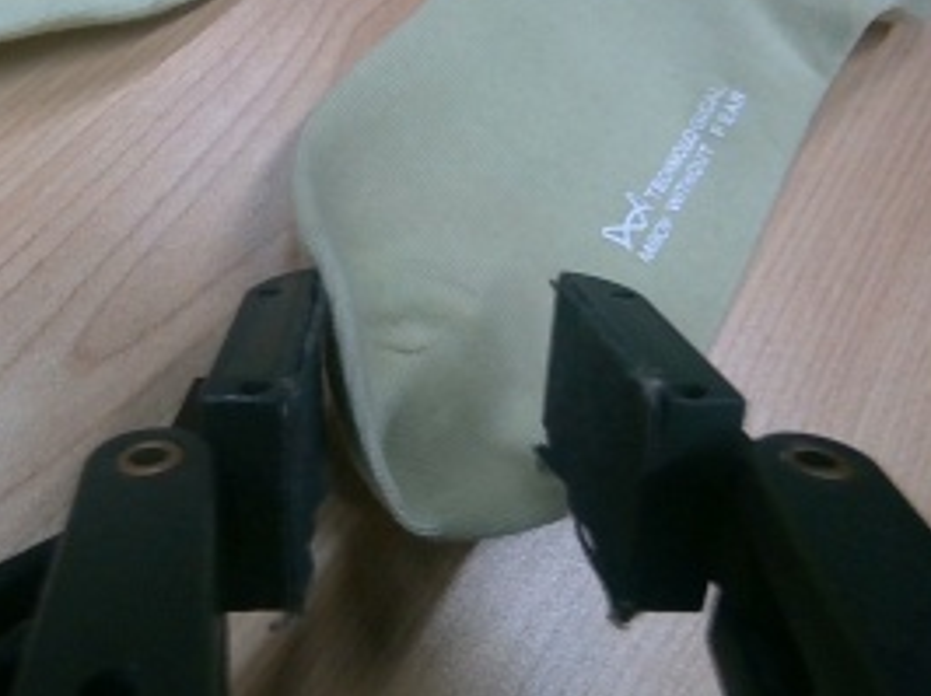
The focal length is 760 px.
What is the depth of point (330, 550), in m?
0.109
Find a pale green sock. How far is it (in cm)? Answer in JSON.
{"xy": [561, 131], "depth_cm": 13.7}
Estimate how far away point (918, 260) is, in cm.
14.7
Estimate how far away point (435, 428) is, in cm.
10.2
